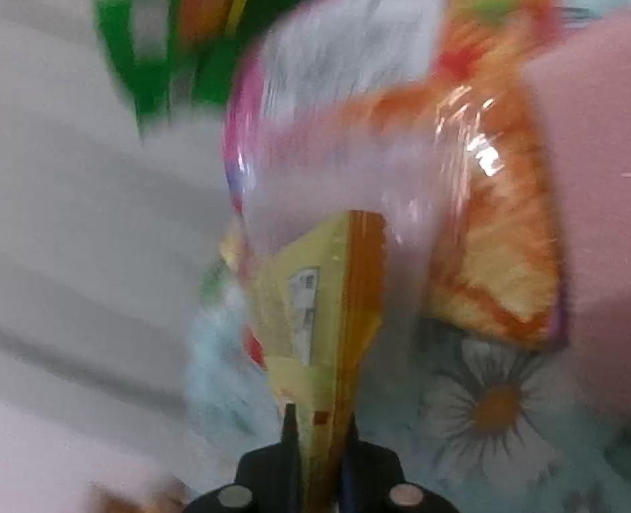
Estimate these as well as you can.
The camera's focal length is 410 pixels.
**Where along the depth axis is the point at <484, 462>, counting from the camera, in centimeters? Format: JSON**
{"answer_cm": 10.1}

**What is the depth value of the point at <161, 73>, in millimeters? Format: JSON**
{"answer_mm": 220}

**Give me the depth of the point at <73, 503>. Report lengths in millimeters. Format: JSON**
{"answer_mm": 871}

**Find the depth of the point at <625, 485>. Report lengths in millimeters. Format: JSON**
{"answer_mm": 63}

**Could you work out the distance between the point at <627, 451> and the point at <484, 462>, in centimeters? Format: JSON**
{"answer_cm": 4.5}

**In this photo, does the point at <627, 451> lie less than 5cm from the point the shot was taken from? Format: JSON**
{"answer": false}

